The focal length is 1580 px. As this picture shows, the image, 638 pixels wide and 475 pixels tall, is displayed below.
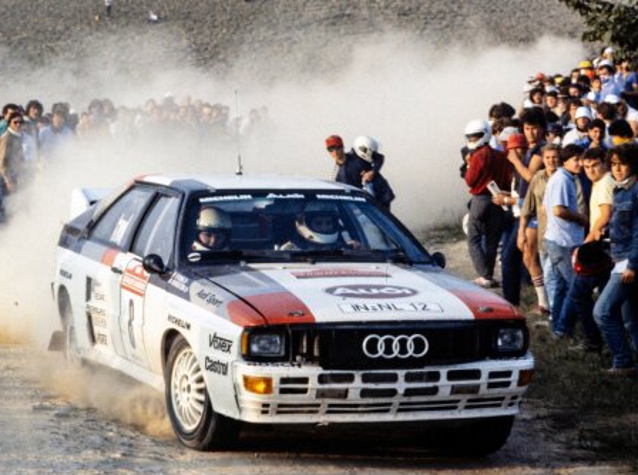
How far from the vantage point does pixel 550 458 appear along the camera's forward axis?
9.01m

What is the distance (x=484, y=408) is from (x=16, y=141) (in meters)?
12.3

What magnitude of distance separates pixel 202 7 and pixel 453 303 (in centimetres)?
7110

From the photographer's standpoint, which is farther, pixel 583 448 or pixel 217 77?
pixel 217 77

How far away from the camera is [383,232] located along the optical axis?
981cm

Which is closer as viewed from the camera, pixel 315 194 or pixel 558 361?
pixel 315 194

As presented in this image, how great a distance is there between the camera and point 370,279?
890cm

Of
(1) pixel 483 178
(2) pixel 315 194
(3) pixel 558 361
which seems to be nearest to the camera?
(2) pixel 315 194

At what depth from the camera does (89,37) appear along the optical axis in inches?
2875

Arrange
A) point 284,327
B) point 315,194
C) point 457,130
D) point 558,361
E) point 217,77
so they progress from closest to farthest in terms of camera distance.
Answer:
point 284,327
point 315,194
point 558,361
point 457,130
point 217,77

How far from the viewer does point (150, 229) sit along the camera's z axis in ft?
32.3

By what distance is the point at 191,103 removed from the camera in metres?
30.5

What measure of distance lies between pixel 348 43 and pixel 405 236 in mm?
59305

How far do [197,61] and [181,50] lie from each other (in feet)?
6.78

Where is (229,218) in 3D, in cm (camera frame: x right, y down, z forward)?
(-54, -12, 951)

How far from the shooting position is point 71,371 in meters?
10.9

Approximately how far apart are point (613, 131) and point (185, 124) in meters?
16.6

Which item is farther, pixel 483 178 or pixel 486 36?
pixel 486 36

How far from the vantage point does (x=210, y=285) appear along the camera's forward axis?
8.78 meters

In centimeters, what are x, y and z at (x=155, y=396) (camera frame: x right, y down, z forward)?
(-99, 96, 960)

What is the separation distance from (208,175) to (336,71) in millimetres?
53155

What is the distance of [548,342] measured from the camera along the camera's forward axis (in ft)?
42.1

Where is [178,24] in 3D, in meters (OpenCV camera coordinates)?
(-6.65, -10.10, 75.06)
